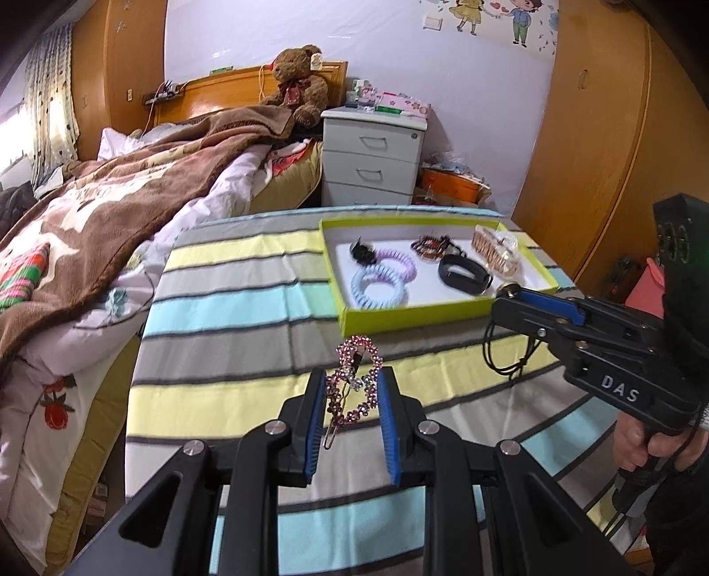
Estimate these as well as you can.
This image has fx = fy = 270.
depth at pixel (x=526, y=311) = 13.6 centimeters
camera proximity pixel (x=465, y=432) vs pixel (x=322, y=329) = Pixel (x=465, y=432)
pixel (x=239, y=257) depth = 30.2 centimeters
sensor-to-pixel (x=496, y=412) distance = 19.2 centimeters
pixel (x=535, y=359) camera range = 23.1 centimeters
